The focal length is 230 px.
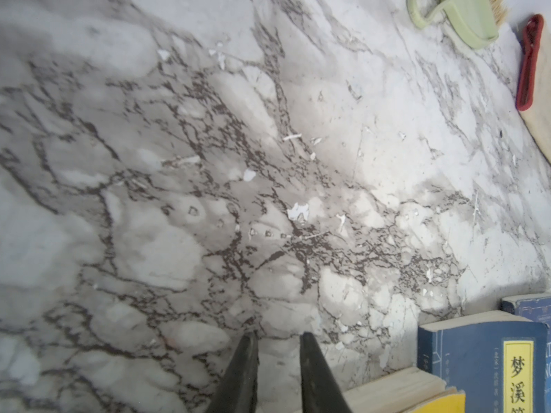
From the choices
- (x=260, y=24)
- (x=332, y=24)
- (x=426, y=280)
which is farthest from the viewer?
(x=426, y=280)

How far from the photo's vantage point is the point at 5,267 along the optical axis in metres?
0.064

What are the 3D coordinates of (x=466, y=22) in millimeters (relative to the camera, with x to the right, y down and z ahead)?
(163, -147, 202)

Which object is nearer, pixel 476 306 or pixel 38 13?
pixel 38 13

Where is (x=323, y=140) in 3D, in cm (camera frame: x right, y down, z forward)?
(2.6, -3.3, 12.4)

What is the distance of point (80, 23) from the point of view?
0.075 meters

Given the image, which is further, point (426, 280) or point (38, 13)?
point (426, 280)

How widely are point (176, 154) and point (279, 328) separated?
0.270 feet

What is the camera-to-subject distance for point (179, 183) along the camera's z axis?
0.088 meters

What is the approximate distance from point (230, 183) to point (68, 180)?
0.172ft

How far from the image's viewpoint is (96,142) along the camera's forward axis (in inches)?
2.98

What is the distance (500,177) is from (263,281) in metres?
0.275

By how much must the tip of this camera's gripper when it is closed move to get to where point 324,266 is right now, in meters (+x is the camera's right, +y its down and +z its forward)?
(0.026, -0.023, 0.025)

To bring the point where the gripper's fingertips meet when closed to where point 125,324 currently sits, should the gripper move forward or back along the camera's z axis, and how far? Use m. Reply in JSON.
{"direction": "back", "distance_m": 0.018}

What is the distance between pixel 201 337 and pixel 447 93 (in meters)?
0.239

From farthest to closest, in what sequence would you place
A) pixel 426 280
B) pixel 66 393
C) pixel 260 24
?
pixel 426 280 → pixel 260 24 → pixel 66 393

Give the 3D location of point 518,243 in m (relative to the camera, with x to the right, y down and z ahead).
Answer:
(0.261, 0.037, 0.252)

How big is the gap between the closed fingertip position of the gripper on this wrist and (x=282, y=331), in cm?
1.2

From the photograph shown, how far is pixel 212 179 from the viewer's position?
9.4 cm

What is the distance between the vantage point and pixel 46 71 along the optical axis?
0.070m

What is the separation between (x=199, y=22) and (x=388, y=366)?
0.193 meters

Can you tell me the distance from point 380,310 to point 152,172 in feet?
0.455

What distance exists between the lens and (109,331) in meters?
0.074

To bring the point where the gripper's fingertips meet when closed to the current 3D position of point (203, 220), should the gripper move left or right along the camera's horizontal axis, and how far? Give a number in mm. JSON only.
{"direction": "left", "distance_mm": 28}

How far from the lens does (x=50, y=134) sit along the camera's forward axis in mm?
70

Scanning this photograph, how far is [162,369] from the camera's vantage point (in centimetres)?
8.1
